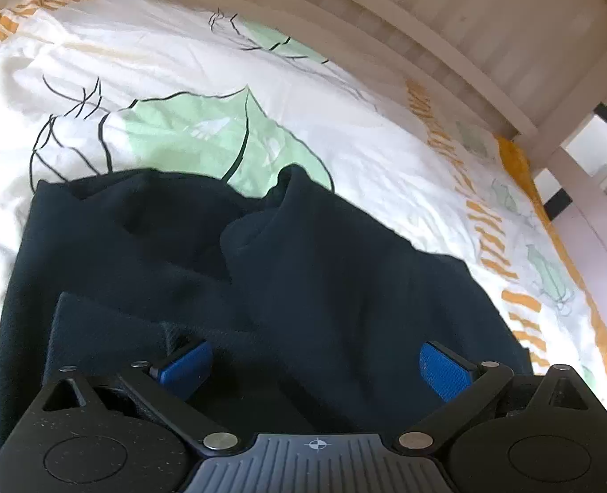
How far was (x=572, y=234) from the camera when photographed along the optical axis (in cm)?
77.5

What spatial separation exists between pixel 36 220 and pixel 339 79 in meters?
0.54

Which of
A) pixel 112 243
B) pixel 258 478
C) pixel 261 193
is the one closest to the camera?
pixel 258 478

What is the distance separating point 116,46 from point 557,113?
1.37 m

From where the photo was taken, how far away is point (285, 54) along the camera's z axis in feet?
1.67

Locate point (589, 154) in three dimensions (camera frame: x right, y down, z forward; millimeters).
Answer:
(1107, -390, 891)

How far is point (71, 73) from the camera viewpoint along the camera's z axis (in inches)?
9.37

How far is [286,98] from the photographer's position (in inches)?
15.32

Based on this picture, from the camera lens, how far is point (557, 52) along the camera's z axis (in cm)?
76.7

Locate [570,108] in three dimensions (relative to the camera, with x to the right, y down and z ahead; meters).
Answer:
(0.987, -0.545, 0.855)

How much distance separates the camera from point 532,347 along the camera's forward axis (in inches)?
12.87

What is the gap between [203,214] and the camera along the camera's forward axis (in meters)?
0.21

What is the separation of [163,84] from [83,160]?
169 millimetres

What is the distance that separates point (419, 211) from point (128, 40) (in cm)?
42.3

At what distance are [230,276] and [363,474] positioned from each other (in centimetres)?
13.2

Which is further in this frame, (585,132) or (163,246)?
(585,132)

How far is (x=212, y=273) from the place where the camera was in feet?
0.59

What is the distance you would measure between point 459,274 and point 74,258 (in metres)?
0.27

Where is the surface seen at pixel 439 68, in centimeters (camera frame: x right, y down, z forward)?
(43.1, -58.8, 89.7)

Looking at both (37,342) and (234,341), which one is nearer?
(37,342)

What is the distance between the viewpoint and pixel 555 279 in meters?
0.53

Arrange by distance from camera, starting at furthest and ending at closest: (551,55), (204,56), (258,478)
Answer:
(551,55)
(204,56)
(258,478)
